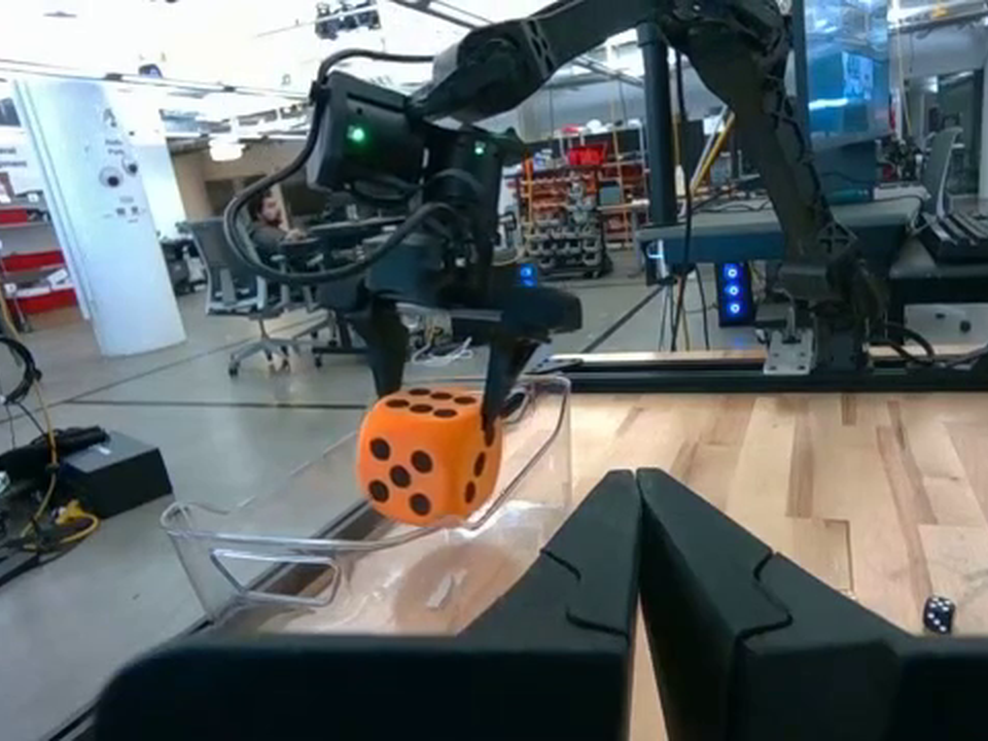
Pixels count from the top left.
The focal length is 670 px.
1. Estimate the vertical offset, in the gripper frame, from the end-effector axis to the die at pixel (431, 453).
down by 5.9 inches
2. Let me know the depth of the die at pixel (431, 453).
about 18.0 inches
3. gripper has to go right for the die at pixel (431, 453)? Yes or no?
no
